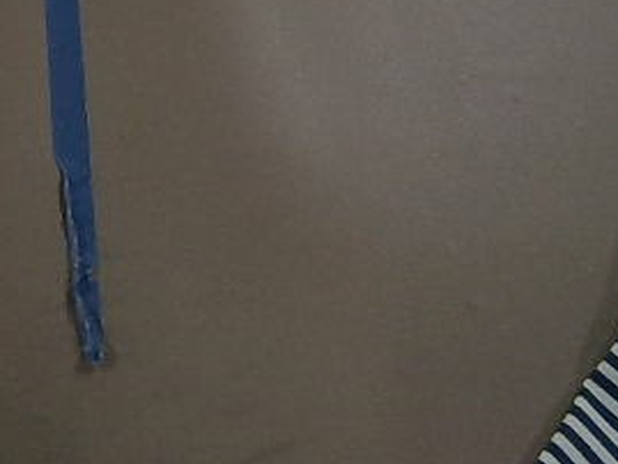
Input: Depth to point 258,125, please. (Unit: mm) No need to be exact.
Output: Relative to the camera, point 258,125 sits at a depth of 310 millimeters.
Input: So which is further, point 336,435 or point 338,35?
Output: In this photo, of point 336,435 and point 338,35, the more distant one is point 338,35.
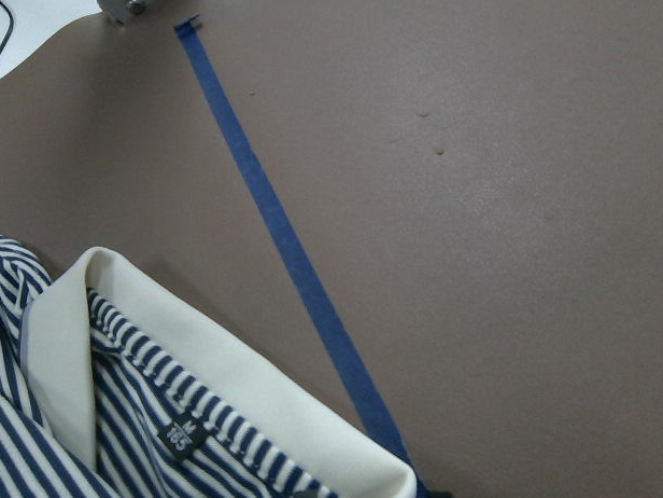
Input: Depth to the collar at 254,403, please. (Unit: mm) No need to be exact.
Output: Relative to the camera, the collar at 254,403 sits at a depth of 173 millimeters.
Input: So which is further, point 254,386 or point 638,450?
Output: In this photo, of point 254,386 and point 638,450, the more distant one is point 254,386.
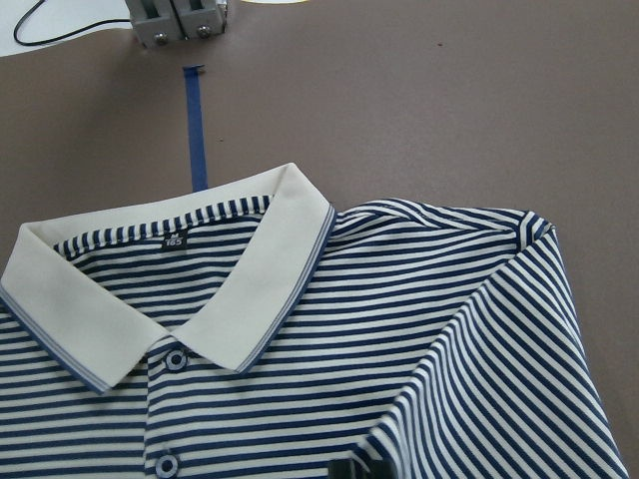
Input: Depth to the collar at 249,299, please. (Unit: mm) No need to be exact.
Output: Relative to the camera, the collar at 249,299 sits at a depth of 252 millimeters.
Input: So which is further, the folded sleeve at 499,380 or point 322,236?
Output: In this photo, of the folded sleeve at 499,380 and point 322,236, the more distant one is point 322,236.
